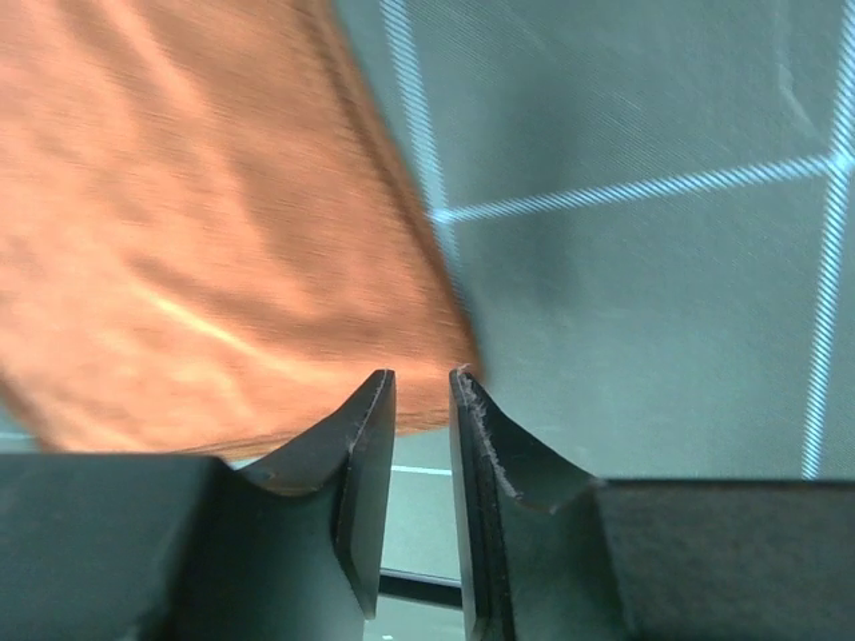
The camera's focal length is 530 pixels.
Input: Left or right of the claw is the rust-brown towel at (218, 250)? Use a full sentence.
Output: The lateral correction needed for the rust-brown towel at (218, 250) is to the left.
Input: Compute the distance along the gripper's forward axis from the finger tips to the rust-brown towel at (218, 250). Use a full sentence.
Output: The approach depth from the fingertips to the rust-brown towel at (218, 250) is about 69 mm.
